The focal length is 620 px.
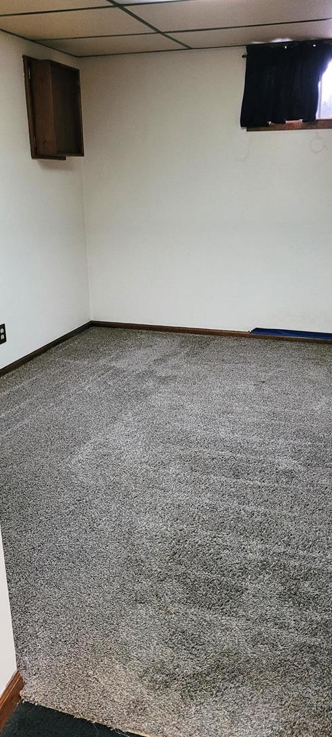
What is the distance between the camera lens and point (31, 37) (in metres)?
3.95

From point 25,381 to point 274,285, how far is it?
6.72ft

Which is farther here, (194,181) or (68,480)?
(194,181)

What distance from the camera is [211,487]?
8.75ft

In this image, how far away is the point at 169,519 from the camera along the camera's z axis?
95.7 inches

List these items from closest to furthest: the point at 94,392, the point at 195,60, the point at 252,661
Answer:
1. the point at 252,661
2. the point at 94,392
3. the point at 195,60

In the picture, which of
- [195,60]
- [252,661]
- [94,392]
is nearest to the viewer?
[252,661]

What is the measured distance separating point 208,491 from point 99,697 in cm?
112

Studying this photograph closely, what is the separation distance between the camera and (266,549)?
87.7 inches

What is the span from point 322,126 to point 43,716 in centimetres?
401

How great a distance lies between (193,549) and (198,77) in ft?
11.8

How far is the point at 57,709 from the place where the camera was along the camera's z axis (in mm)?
1611

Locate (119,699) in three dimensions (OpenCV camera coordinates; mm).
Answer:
(-123, 882, 1624)

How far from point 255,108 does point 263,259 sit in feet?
3.51

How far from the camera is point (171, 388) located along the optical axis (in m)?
3.85

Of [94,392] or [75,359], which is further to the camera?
[75,359]

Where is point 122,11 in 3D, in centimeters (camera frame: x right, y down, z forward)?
(-23, -187, 326)

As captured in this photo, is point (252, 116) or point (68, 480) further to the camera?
point (252, 116)

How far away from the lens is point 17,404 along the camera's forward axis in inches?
143

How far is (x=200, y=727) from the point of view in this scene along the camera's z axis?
1543 mm

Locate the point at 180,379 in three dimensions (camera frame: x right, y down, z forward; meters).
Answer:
(0.09, 0.07, 3.99)

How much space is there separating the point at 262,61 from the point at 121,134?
3.93 feet

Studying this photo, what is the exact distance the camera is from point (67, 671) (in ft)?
5.63
